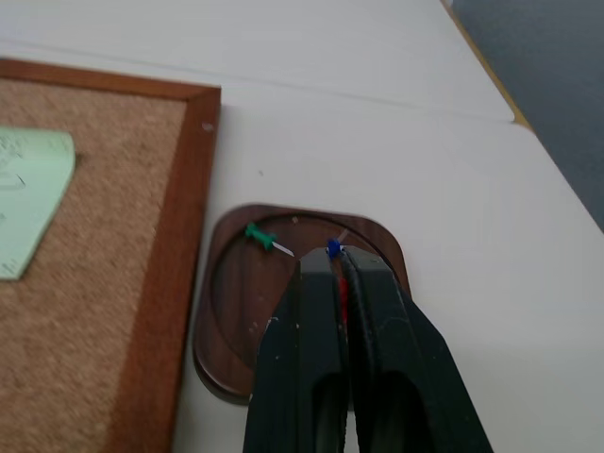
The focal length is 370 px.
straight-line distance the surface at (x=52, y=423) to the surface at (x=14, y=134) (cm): 13
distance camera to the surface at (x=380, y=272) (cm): 8
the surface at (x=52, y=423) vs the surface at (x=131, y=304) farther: surface at (x=131, y=304)
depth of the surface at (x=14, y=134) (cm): 17
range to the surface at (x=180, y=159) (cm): 19
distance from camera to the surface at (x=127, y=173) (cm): 18
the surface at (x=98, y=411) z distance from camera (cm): 11
